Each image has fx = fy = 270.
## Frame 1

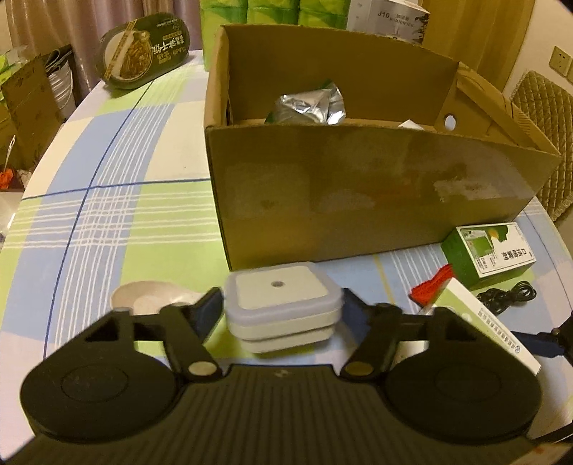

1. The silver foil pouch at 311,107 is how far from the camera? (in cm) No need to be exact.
24 cm
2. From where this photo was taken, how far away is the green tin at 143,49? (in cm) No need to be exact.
35 cm
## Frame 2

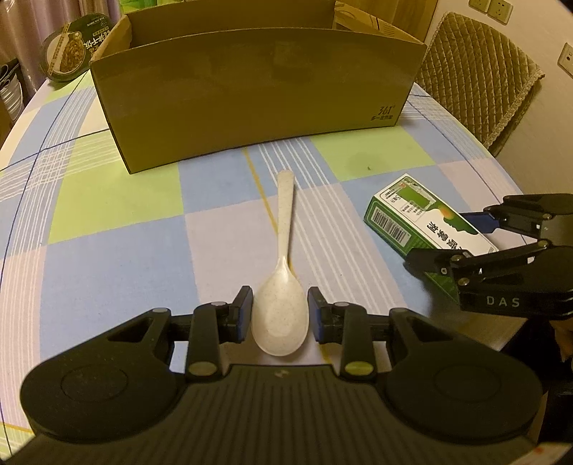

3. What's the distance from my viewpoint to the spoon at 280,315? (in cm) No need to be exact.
15 cm
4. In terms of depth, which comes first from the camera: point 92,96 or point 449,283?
point 449,283
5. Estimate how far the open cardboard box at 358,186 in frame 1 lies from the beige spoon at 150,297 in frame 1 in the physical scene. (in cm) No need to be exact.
16 cm
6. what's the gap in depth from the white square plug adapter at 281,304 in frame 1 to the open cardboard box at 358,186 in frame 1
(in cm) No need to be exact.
2 cm
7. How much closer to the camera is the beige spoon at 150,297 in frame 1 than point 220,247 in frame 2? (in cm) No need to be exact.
3 cm
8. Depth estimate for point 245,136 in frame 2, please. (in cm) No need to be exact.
26 cm
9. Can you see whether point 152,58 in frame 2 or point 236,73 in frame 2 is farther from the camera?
point 236,73 in frame 2
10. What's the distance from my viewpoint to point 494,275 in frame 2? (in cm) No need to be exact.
11 cm
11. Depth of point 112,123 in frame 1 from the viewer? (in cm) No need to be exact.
31 cm
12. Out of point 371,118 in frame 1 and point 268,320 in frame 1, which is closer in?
point 268,320 in frame 1
